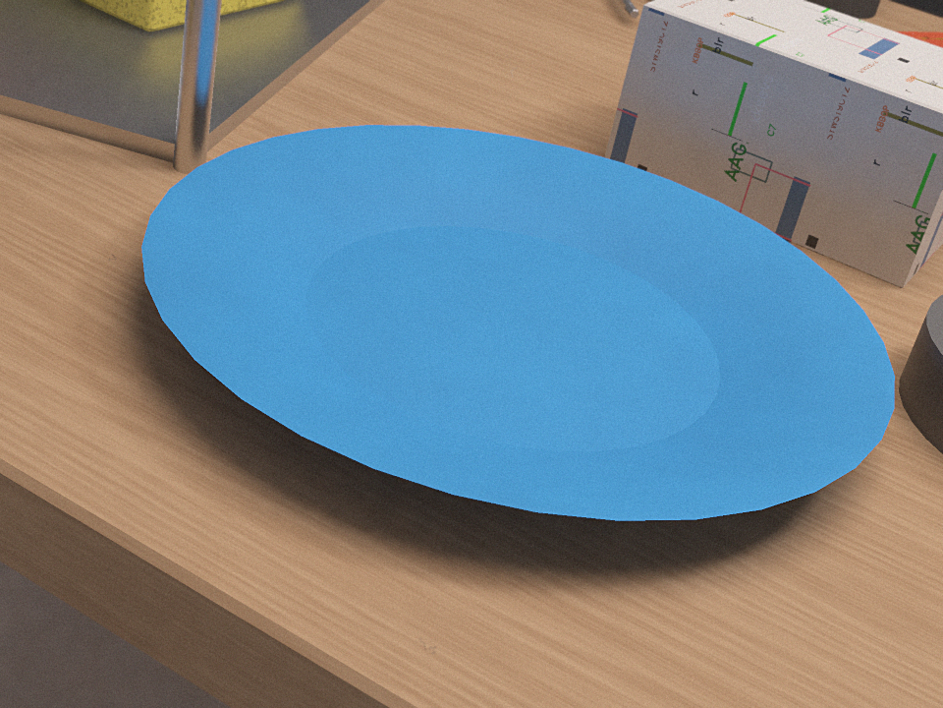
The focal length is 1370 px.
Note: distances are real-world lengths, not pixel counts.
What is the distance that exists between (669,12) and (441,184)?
109 millimetres

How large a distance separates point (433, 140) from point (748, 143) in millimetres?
115

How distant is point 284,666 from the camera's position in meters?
0.284

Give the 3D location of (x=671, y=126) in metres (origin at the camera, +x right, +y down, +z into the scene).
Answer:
(0.074, -0.084, 0.506)

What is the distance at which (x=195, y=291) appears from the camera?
0.360 m

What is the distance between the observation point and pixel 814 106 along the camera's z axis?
0.474 m

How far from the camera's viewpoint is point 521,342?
392mm

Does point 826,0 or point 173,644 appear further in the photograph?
point 826,0

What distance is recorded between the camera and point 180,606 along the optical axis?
0.967 ft

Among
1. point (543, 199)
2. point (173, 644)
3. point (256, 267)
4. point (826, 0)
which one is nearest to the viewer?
point (173, 644)

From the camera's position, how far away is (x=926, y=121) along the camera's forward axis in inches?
17.95

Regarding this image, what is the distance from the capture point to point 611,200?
467mm

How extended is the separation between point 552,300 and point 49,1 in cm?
26.2

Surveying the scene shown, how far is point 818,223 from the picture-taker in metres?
0.489

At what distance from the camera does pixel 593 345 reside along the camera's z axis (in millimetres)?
399

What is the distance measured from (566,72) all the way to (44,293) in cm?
30.5

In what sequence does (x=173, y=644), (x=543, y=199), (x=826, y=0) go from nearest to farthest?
(x=173, y=644) < (x=543, y=199) < (x=826, y=0)

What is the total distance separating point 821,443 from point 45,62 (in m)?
0.308

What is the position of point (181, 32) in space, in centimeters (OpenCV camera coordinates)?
(-11.5, -12.7, 54.3)

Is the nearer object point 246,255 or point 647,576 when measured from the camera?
point 647,576

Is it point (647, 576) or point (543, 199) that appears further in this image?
point (543, 199)

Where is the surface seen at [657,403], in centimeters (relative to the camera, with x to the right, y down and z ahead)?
(5.1, 1.4, 37.8)

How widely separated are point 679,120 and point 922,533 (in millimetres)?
203
